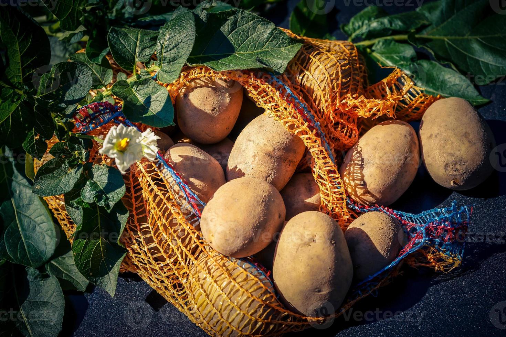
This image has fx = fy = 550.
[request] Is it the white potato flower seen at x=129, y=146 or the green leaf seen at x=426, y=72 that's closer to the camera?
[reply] the white potato flower
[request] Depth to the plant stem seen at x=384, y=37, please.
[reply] around 24.0 in
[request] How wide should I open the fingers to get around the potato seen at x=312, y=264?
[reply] around 2.5 in
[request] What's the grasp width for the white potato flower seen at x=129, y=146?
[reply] around 1.7 in
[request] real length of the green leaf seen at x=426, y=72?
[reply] around 5.2 in
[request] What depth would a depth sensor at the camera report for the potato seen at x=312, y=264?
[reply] around 17.1 in
